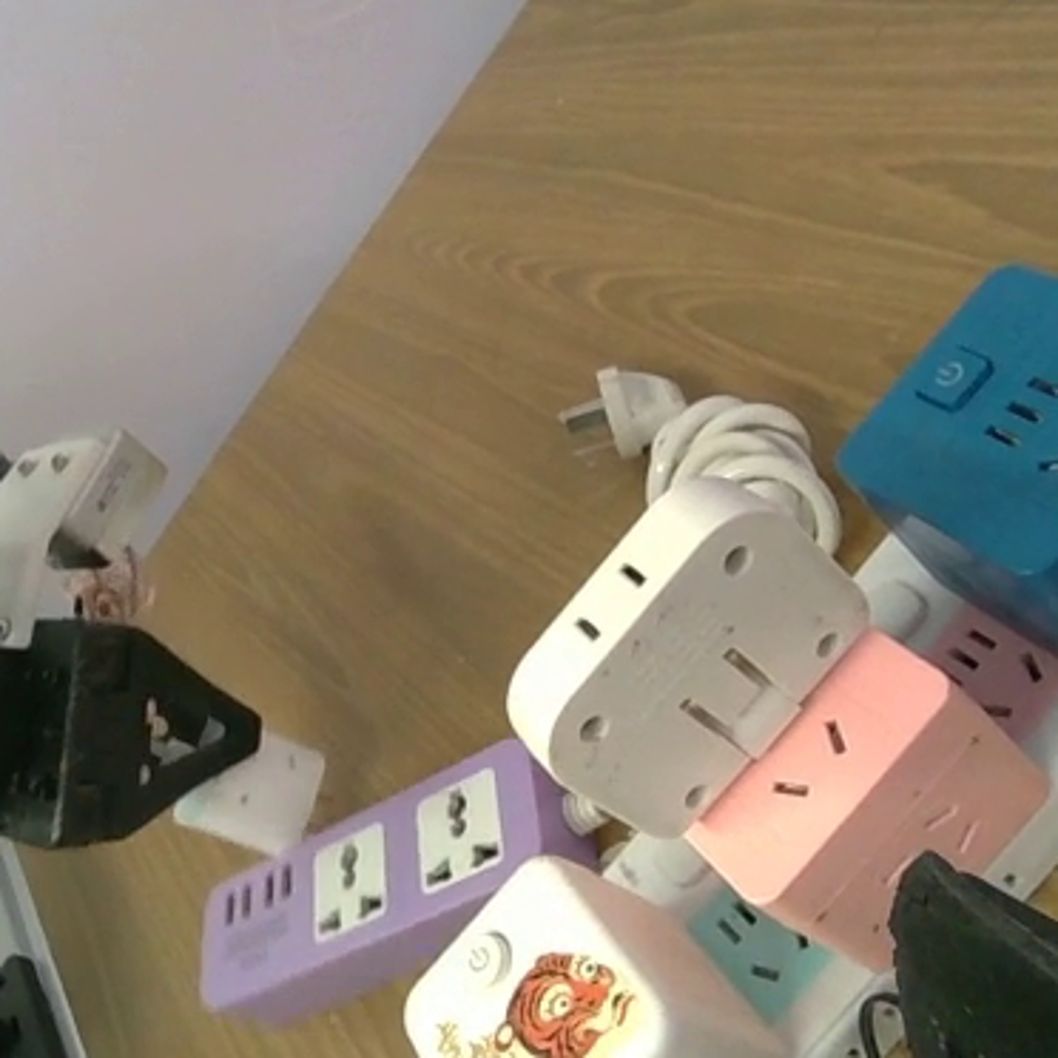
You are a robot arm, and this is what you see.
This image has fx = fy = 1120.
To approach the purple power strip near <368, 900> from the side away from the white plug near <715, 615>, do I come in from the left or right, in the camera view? left
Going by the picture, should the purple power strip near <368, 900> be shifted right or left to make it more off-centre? left
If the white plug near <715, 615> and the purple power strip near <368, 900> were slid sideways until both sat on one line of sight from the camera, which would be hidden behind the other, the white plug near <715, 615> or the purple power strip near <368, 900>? the purple power strip
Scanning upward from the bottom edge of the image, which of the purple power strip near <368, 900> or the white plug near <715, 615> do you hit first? the purple power strip
